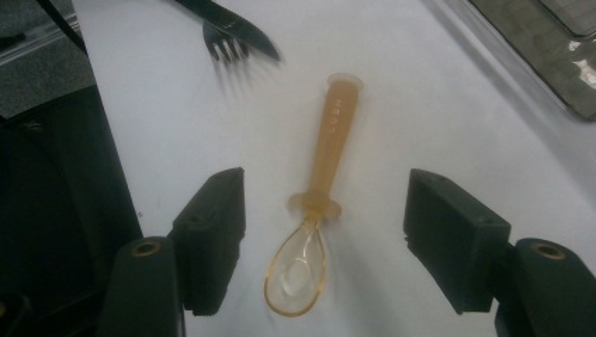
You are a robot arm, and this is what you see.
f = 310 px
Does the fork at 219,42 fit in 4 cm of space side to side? yes
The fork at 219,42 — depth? I'd say 20.6 cm.
